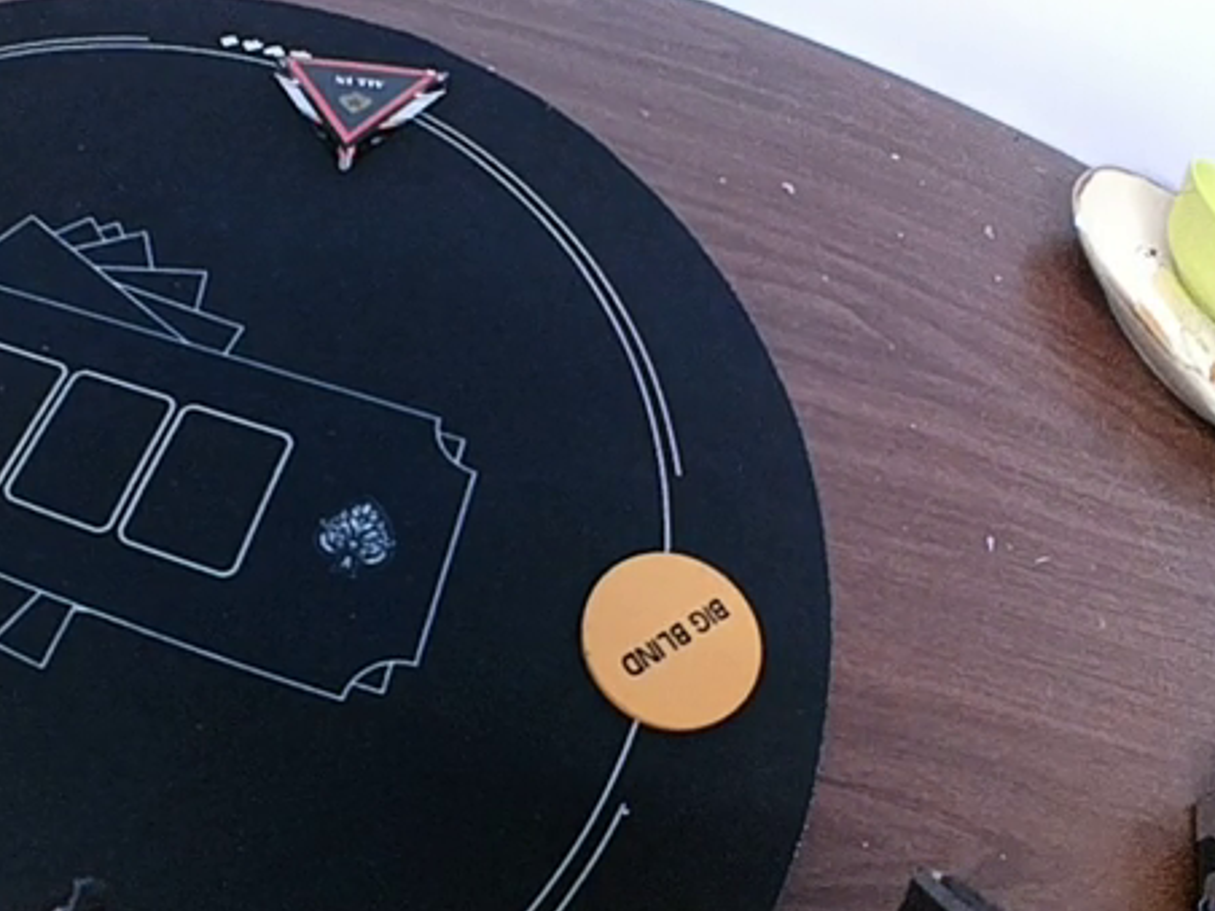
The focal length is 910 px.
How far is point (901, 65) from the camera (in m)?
0.460
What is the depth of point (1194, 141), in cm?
43.1
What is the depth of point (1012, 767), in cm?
23.0
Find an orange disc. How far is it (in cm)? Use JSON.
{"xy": [667, 630], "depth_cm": 22.9}
